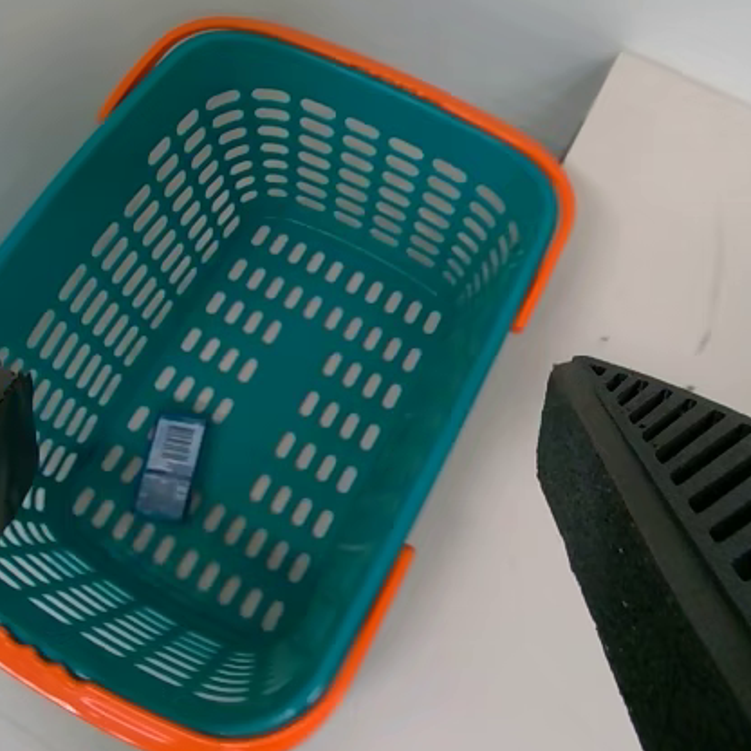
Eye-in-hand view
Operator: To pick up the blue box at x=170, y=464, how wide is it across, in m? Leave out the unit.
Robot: 0.036
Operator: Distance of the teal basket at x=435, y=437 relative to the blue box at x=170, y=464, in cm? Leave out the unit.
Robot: 23.9
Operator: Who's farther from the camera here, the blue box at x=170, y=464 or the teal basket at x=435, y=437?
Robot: blue box
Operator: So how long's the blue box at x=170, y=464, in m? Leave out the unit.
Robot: 0.074
